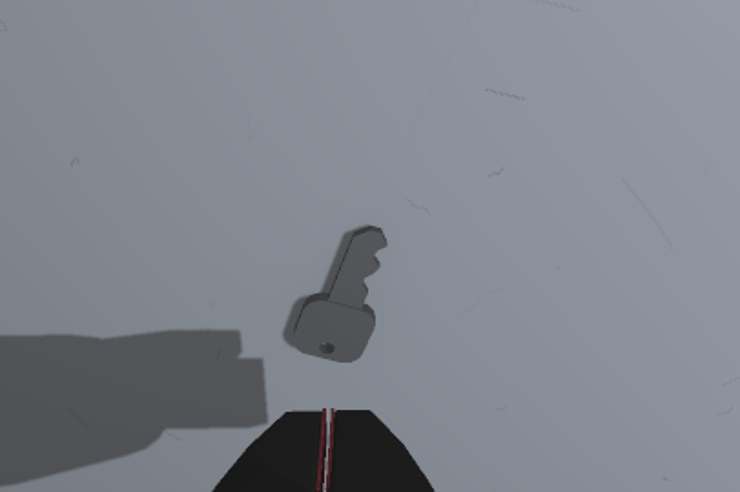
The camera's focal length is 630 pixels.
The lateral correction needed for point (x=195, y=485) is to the left.
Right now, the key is 3.3 centimeters from the gripper tips.
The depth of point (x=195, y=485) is 19.6 centimeters.
